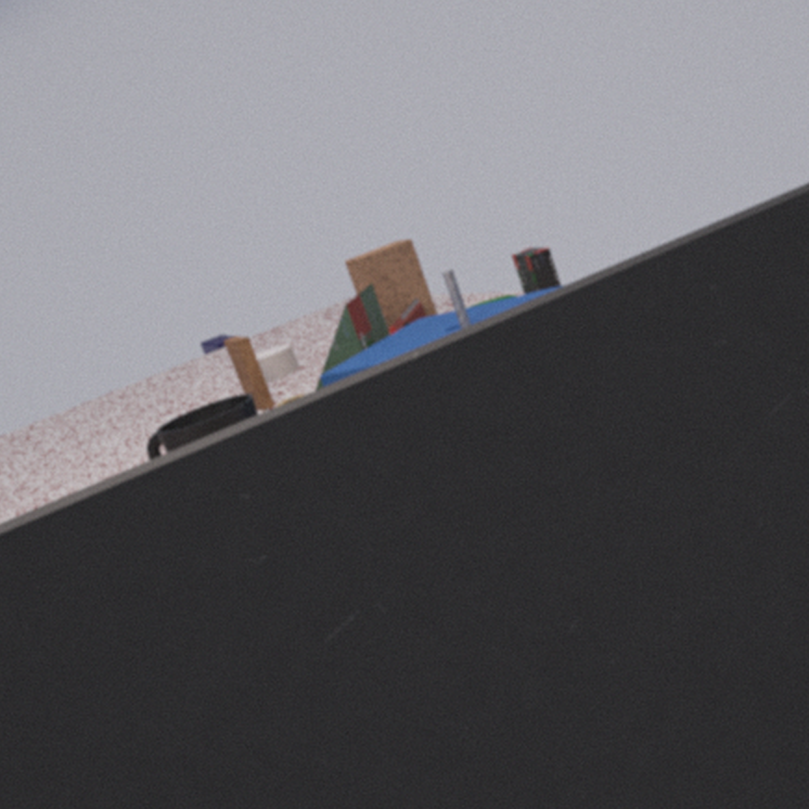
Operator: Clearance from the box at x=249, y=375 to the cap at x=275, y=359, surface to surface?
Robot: 11.9 cm
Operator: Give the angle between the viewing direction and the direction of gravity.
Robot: 78°
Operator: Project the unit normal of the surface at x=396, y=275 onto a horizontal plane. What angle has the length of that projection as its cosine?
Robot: 0°
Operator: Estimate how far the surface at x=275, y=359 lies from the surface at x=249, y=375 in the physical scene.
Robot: 16.5 cm
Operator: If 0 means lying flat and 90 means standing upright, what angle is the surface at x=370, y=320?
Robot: 90°
